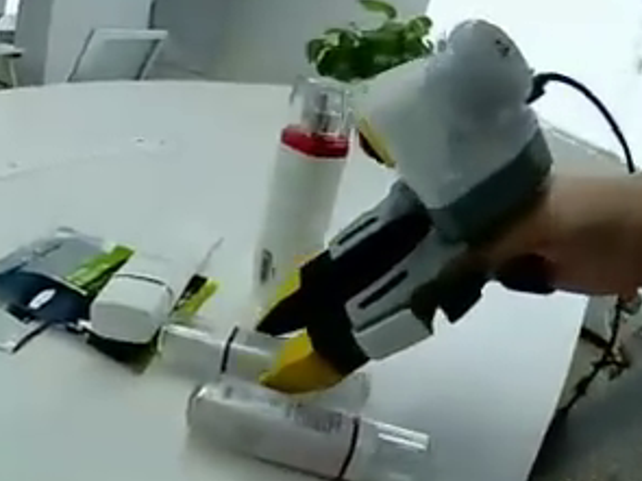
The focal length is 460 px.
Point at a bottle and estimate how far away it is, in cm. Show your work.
Position in the image: (323, 442)
Edges: (297, 469), (316, 404)
Apparent size = √((316 - 297)² + (469 - 404)²) = 68 px
True size ≈ 3.4 cm
Depth = focal length × true size / apparent size = 460 × 3.4 / 68 = 23.0 cm
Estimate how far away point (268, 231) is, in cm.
32.1
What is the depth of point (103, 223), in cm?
40.4
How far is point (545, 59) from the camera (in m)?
1.88
